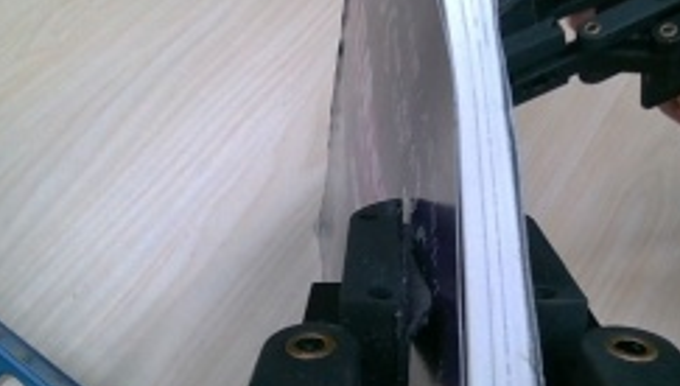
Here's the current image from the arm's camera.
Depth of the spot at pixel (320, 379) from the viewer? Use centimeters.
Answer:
Relative to the camera, the spot at pixel (320, 379) sits at a depth of 6.6 cm.
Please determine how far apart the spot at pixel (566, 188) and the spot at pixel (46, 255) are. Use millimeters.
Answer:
The segment joining the spot at pixel (566, 188) and the spot at pixel (46, 255) has a length of 302 mm.
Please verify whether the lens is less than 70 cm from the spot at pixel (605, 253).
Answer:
yes
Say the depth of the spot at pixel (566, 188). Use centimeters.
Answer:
The range from the camera to the spot at pixel (566, 188) is 36.9 cm.
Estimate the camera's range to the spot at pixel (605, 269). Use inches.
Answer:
The estimated depth of the spot at pixel (605, 269) from the camera is 13.6 in.
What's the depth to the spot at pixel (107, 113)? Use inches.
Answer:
The distance from the camera to the spot at pixel (107, 113) is 15.0 in.
